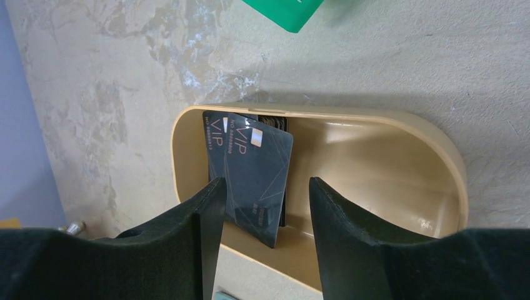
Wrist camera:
From the wrist camera view, how far is the stowed card at x=258, y=143 from the fingertips? Give it in cm. Round it.
3 centimeters.

